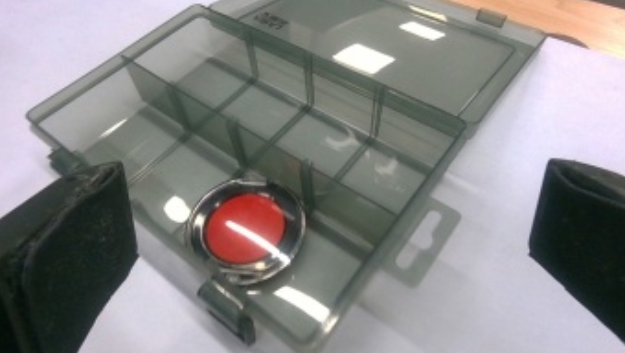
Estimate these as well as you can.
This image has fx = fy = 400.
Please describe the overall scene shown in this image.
A transparent, grey-green plastic case with internal dividers rests on a pale surface. A round object with a red centre and a shiny rim lies in one of its front sections. Two dark gripper fingers are visible at the left and right edges of the view.

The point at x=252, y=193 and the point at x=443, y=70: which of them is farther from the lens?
The point at x=443, y=70

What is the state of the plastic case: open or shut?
It is open.

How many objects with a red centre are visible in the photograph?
There is one object with a red centre.

